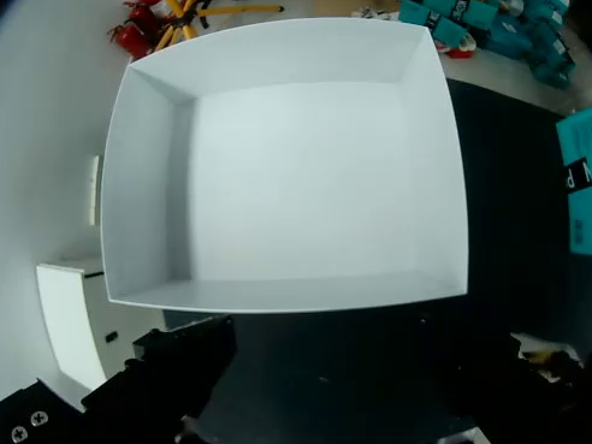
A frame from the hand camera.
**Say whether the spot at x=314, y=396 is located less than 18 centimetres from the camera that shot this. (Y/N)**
N

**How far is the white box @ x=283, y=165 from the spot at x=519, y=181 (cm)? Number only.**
40.0

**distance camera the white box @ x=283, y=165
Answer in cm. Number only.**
35.0

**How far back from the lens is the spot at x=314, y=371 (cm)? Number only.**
33.8

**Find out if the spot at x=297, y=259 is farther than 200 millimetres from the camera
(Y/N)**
Y

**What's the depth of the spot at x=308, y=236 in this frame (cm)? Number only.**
34.4

